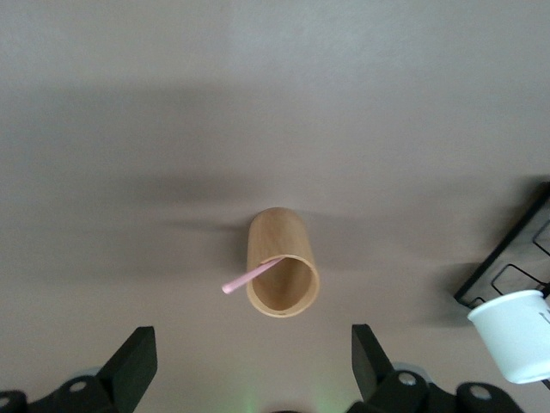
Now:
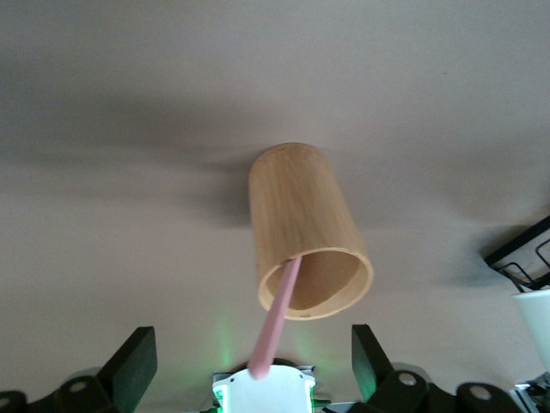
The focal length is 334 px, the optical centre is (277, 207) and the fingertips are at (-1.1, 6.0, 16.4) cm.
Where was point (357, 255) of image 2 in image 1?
[302, 260]
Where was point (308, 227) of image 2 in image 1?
[274, 246]
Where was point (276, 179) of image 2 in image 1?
[260, 227]
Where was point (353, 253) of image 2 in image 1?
[299, 258]
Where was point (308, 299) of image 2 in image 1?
[285, 305]
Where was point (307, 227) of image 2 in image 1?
[273, 247]
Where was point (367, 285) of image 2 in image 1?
[315, 283]
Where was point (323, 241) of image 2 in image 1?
[281, 252]
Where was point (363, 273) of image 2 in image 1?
[313, 277]
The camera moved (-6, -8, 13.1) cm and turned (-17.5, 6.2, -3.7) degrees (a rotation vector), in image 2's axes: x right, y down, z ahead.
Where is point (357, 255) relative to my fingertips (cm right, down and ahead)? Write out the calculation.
Match in image 1: (302, 260)
Lens distortion: small
Corrected for the turn = (302, 260) rotated by (17.5, -6.2, 3.7) degrees = (265, 157)
Disparity in y = 157 - 255 = -98 px
Pixels from centre = 157 - 207 = -50 px
Depth = (focal length × move down - pixels from centre × move ahead) / disparity = (334 × (-8) - (-50) × 13.1) / (-98) = (-2672 - (-655)) / (-98) = -2017 / (-98) = 20.6 cm
Right of the camera = (x - centre x) × depth / focal length = (357 - 277) × 20.6 / 334 = 4.9 cm
Down from the camera = (y - centre y) × depth / focal length = (255 - 207) × 20.6 / 334 = 3.0 cm
Offset = (right, down, depth) - fingertips = (4.9, 3.0, 20.6) - (-1.1, 6.0, 16.4) = (6.0, -3.0, 4.2) cm
Would closing now pinch that exact spot? no
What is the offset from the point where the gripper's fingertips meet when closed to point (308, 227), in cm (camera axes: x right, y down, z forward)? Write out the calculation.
Match in image 1: (274, 246)
Lens distortion: small
Corrected for the turn = (274, 246) rotated by (17.5, -6.2, 3.7) degrees = (238, 141)
Disparity in y = 141 - 227 = -86 px
Pixels from centre = 141 - 207 = -66 px
Depth = (focal length × move down - pixels from centre × move ahead) / disparity = (334 × (-8) - (-66) × 13.1) / (-86) = (-2672 - (-864.6)) / (-86) = -1807.4 / (-86) = 21.0 cm
Right of the camera = (x - centre x) × depth / focal length = (308 - 277) × 21.0 / 334 = 1.9 cm
Down from the camera = (y - centre y) × depth / focal length = (227 - 207) × 21.0 / 334 = 1.3 cm
Offset = (right, down, depth) - fingertips = (1.9, 1.3, 21.0) - (-1.1, 6.0, 16.4) = (3.0, -4.7, 4.6) cm
Would closing now pinch that exact spot? no
